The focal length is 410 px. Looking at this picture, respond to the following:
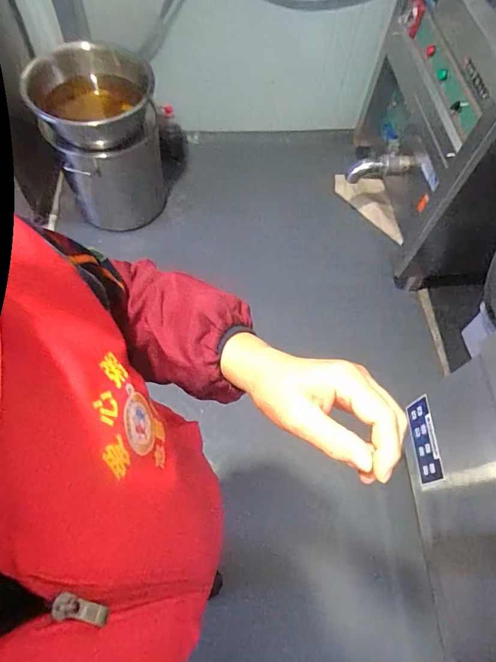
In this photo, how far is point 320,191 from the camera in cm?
185.2

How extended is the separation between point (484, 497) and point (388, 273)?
0.870 meters

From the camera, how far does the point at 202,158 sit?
1.991 meters

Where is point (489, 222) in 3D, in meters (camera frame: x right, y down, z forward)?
(0.792, -0.355, 1.353)

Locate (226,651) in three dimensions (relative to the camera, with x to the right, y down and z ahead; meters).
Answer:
(-0.059, 0.866, 1.116)

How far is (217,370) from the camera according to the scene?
0.336 metres

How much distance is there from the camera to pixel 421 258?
5.273ft

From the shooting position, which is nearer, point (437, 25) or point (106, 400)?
point (106, 400)

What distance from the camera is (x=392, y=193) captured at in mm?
1673

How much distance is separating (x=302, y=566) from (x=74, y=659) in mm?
1193

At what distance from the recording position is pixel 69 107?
1480mm

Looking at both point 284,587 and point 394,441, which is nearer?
point 394,441

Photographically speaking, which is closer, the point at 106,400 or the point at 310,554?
the point at 106,400

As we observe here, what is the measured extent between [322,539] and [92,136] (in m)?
1.469

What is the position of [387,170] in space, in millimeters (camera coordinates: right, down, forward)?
(516, -593, 1525)

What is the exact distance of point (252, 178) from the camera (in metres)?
1.936

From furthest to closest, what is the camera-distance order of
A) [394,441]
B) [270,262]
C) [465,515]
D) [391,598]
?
[270,262], [465,515], [391,598], [394,441]

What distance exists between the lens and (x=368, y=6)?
1.503 metres

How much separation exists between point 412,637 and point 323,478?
446 mm

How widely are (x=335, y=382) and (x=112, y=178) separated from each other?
1437 millimetres

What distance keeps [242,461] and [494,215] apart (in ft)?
3.686

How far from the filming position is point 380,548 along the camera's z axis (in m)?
1.191

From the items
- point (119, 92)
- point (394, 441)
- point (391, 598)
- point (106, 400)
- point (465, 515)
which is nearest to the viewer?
point (106, 400)
